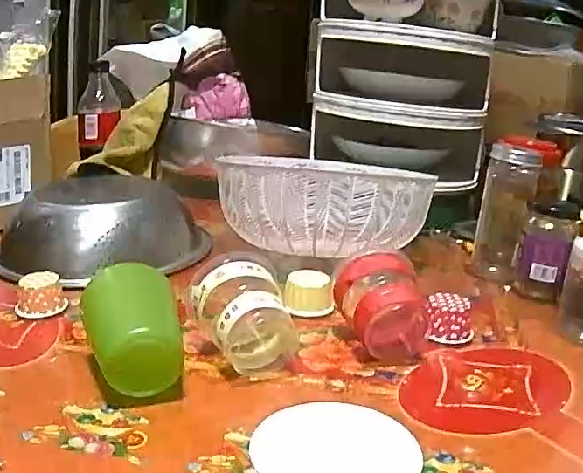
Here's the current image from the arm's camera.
**Question:** Give a pixel on the steel colander, and its distance along the optical axis in millimeters.
**Answer:** (100, 229), 634 millimeters

**Question:** Would you say the red jar near (385, 308) or the surface at (344, 465) is farther from the camera?
**Answer:** red jar near (385, 308)

**Question:** What is the depth value of the surface at (55, 66) in millimeters? Leave out the unit.
**Answer:** 1256

